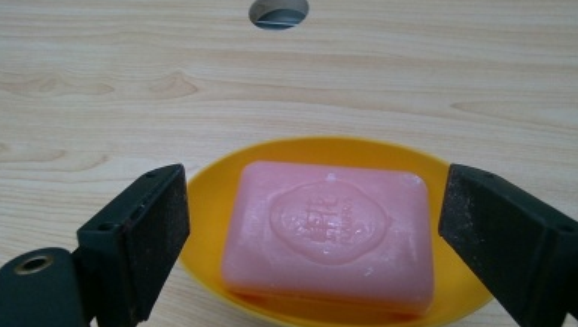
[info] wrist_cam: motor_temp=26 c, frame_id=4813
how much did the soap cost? can't tell from the photo
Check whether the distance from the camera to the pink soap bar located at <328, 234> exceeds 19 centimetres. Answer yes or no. no
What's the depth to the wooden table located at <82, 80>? about 25.4 centimetres
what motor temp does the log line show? the log shows a motor temp of 26 c.
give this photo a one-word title soap
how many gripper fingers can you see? there are two gripper fingers in view.
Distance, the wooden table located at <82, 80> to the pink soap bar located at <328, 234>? about 23.9 centimetres
